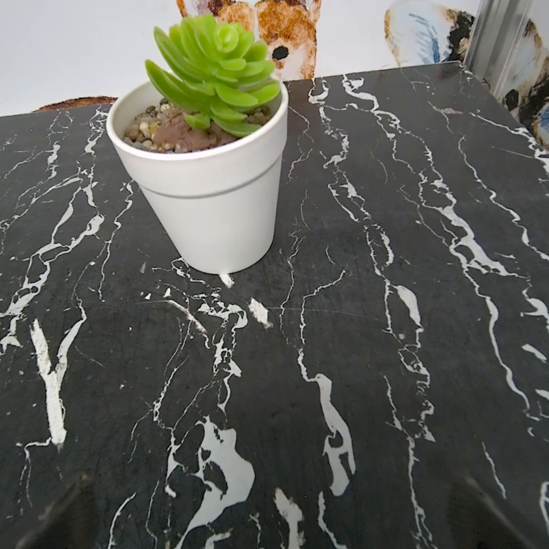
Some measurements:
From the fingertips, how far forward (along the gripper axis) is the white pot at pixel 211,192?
11 cm
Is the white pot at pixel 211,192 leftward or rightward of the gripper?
Left
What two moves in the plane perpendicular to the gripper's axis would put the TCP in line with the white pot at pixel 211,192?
3 cm to the left and 5 cm up
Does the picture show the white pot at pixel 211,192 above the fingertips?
Yes
